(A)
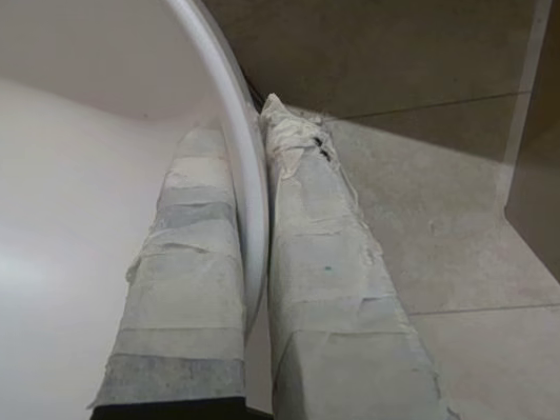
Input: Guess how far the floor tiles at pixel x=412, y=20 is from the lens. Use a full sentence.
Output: From the lens, the floor tiles at pixel x=412, y=20 is about 108.8 cm away.
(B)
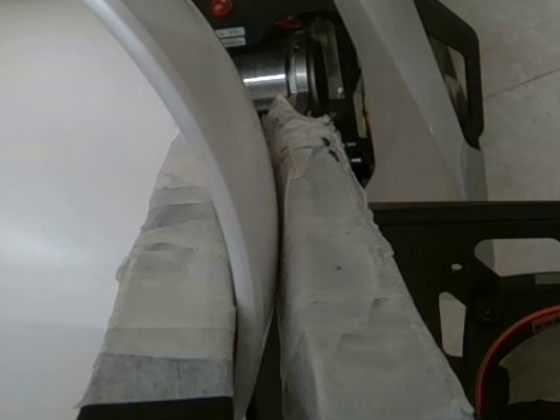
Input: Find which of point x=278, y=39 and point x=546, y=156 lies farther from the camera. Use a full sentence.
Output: Between point x=546, y=156 and point x=278, y=39, the one that lies farther from the camera is point x=546, y=156.
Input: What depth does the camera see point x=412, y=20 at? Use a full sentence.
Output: Looking through the camera, point x=412, y=20 is about 84.8 cm away.
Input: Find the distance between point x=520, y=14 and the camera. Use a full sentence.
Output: The range from the camera to point x=520, y=14 is 103.9 cm.
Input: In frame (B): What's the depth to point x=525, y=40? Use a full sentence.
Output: In camera coordinates, point x=525, y=40 has a depth of 105.9 cm.
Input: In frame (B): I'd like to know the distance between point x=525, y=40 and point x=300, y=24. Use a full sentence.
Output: The distance of point x=525, y=40 from point x=300, y=24 is about 37.4 cm.
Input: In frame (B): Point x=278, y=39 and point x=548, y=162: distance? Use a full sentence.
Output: Point x=548, y=162 lies at a distance from point x=278, y=39 of about 51.4 cm.
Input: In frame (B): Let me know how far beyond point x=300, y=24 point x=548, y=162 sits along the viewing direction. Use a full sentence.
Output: The difference in camera distance, point x=548, y=162 minus point x=300, y=24, is 25.6 cm.
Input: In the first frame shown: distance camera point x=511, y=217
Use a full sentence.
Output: Measured from the camera, point x=511, y=217 is 104.5 cm away.
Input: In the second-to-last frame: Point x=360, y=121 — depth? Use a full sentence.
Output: The distance between the lens and point x=360, y=121 is 113.2 cm.
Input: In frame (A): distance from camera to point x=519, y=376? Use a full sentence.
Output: Relative to the camera, point x=519, y=376 sits at a depth of 118.1 cm.
